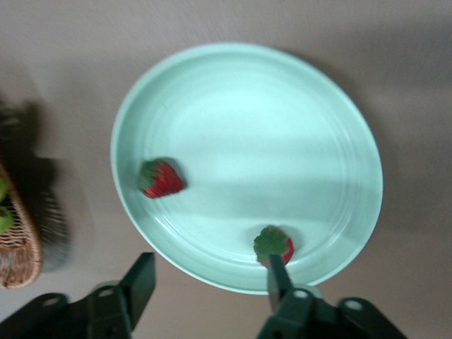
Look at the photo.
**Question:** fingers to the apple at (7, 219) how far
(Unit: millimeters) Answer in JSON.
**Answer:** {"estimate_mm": 238}

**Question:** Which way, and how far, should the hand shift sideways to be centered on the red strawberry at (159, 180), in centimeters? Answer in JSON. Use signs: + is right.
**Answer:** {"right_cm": -4.4}

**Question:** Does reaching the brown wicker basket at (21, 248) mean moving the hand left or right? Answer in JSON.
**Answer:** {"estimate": "left"}

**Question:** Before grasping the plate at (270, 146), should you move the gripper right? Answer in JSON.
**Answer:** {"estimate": true}

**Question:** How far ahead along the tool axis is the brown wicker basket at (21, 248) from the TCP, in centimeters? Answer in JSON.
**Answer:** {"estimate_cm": 17.7}

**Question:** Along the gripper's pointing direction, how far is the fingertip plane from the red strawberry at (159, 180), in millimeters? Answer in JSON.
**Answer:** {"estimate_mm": 56}

